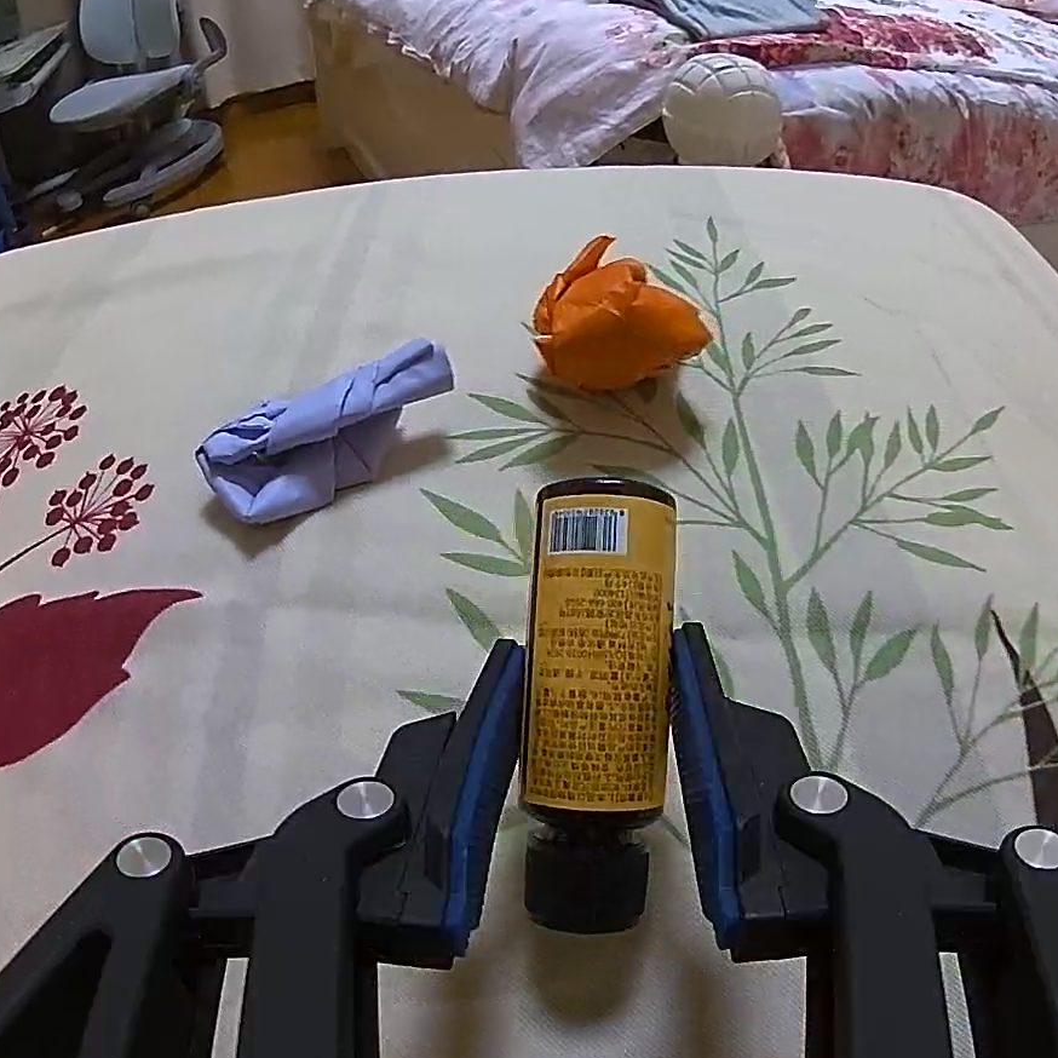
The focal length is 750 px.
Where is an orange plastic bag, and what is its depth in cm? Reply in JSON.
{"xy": [609, 329], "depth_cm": 18.5}
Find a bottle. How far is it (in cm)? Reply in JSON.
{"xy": [602, 548], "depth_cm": 11.4}
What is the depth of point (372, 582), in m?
0.172
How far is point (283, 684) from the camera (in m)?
0.151
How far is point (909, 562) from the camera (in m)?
0.178
